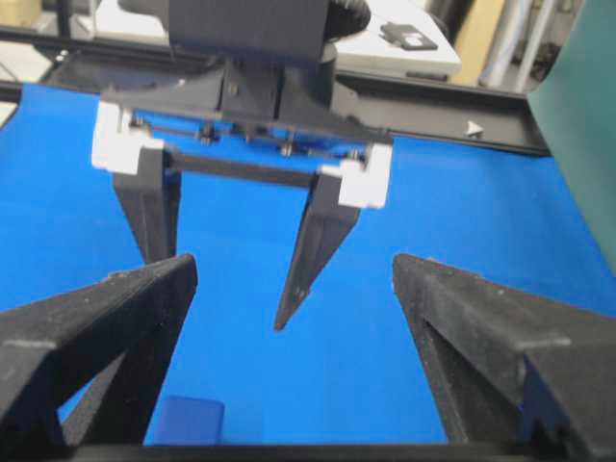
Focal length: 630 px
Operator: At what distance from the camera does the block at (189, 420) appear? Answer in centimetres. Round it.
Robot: 37 centimetres.
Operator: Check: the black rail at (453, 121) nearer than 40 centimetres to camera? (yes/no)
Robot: No.
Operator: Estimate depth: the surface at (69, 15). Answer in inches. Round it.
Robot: 34 inches.
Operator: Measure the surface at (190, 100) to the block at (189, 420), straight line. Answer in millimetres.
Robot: 196 millimetres.
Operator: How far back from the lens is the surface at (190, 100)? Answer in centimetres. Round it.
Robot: 27 centimetres.
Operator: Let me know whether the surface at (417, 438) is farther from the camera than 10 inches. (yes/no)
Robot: Yes.
